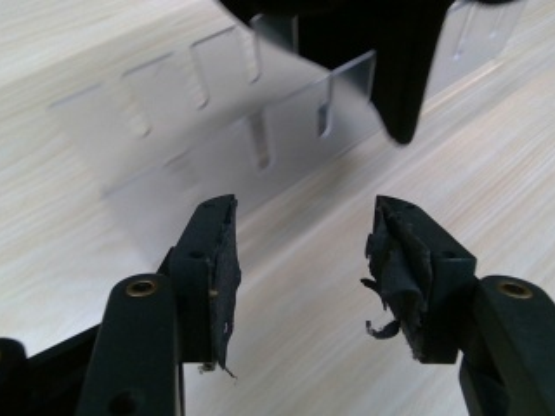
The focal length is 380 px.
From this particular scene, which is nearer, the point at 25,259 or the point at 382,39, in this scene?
the point at 382,39

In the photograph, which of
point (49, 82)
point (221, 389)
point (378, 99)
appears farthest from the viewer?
point (49, 82)

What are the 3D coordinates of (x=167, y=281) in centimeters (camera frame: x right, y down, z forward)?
(-2.1, 1.4, 7.3)

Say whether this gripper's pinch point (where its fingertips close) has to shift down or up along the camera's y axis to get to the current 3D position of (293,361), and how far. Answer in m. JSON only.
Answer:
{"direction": "down", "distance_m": 0.062}

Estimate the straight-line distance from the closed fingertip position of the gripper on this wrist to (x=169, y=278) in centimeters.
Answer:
5.0

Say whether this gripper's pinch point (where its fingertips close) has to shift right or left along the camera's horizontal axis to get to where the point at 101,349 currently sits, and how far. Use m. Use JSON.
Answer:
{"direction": "left", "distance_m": 0.035}

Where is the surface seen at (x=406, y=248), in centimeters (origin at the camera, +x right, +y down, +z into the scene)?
(3.0, 0.9, 8.8)

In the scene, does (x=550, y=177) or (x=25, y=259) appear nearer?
(x=25, y=259)

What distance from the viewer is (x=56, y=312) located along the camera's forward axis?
185 mm

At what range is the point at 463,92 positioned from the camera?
0.271 m

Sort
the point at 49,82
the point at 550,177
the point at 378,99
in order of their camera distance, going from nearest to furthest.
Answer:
1. the point at 378,99
2. the point at 550,177
3. the point at 49,82

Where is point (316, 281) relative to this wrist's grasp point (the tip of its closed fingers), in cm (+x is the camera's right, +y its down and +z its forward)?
(1.1, 3.0, 7.8)

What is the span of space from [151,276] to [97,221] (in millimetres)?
161

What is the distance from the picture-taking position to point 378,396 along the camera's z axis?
161 mm

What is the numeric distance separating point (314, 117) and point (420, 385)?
0.133 meters

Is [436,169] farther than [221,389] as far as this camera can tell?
Yes

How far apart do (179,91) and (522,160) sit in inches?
8.28

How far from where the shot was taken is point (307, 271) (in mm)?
195

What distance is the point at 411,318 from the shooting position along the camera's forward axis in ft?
0.266

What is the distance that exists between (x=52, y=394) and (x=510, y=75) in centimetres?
33.1

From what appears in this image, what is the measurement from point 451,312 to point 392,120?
128 mm

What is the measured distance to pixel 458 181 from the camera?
0.225 m

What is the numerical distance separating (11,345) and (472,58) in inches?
12.02

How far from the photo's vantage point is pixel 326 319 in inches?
7.09

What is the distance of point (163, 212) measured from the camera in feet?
0.537

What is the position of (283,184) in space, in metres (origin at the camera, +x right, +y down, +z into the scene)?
(0.003, -0.013, 0.216)

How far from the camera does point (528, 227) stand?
8.10 inches
